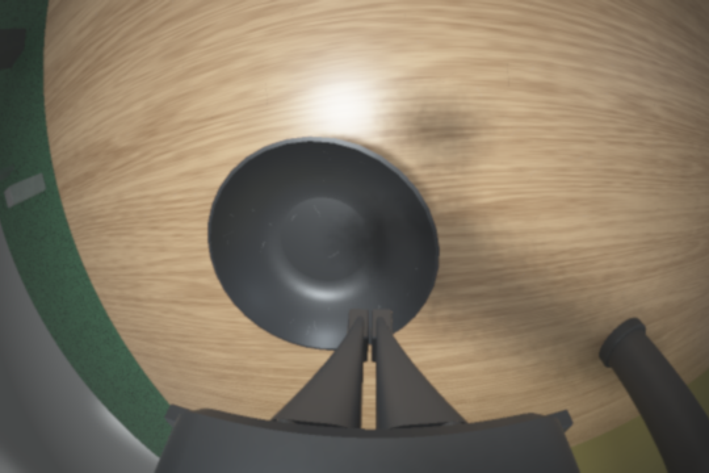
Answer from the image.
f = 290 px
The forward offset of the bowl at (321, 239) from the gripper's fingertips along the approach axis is 13.4 centimeters.
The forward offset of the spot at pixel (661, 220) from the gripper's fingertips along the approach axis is 13.0 centimeters.
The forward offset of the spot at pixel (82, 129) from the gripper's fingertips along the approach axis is 15.0 centimeters.
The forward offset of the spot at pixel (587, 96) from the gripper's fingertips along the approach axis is 13.8 centimeters.
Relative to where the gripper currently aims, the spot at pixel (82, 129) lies 35.2 centimeters to the left and 10.9 centimeters up.
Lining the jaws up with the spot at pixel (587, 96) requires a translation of 19.5 centimeters to the right and 11.2 centimeters up.
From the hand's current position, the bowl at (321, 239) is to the left.
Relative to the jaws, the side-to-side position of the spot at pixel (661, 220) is 36.2 centimeters to the right.
